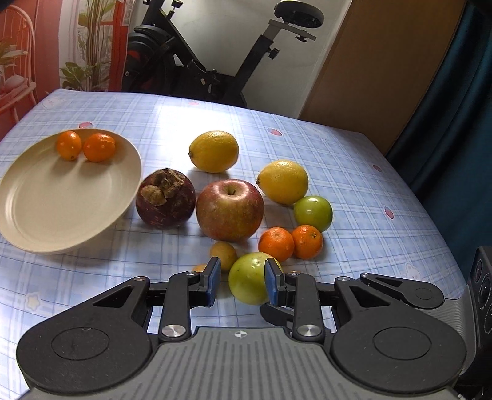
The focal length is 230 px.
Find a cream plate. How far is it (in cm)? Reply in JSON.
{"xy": [57, 203], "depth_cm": 19.3}
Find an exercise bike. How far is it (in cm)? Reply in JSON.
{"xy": [152, 71], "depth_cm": 93.1}
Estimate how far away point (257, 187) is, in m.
0.304
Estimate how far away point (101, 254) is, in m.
0.184
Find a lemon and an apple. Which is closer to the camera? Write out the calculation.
Lemon: at (214, 152), depth ≈ 26.3 cm
Apple: at (229, 206), depth ≈ 19.4 cm
Comparison: 19.4 < 26.3
Answer: apple
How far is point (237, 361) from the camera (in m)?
0.049
